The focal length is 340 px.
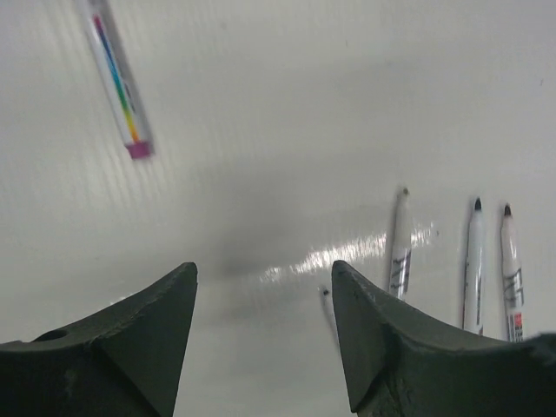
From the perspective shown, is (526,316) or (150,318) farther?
(526,316)

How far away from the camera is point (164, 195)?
0.170 m

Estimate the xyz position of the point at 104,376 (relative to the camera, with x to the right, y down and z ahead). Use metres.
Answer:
(-0.036, 0.034, 0.068)

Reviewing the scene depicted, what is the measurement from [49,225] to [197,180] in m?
0.076

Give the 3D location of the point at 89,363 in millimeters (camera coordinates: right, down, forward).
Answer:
(-36, 29, 63)

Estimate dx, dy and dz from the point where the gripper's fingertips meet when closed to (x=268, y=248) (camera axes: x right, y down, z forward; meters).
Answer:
(0.000, -0.005, 0.034)

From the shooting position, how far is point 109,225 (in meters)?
0.169

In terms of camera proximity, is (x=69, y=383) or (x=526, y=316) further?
(x=526, y=316)

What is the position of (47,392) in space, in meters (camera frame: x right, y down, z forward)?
(-0.037, 0.028, 0.052)

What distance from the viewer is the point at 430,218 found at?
191 millimetres

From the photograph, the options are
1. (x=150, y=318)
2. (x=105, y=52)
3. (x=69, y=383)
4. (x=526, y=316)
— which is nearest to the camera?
(x=69, y=383)

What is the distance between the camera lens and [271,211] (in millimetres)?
178

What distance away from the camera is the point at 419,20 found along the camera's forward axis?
0.552ft

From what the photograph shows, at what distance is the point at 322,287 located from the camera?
191 millimetres

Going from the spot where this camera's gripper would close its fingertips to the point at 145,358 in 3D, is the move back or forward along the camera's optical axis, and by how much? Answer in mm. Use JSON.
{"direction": "back", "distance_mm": 59}

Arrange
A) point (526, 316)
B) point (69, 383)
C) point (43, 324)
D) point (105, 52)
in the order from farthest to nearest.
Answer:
point (526, 316) → point (43, 324) → point (105, 52) → point (69, 383)

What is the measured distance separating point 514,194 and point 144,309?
20.5 cm

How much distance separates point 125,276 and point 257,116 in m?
0.107

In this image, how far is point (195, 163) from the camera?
168 mm

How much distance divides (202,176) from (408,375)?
0.133 m

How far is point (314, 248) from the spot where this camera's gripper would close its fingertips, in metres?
0.045

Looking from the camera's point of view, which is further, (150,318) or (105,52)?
(105,52)

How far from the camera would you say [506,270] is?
0.200m

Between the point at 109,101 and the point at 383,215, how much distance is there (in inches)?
5.90

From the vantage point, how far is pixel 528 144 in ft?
0.622

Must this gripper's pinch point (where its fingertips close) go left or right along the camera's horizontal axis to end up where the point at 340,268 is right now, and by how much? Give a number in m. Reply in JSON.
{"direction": "right", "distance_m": 0.031}

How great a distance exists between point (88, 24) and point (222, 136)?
7.6 cm
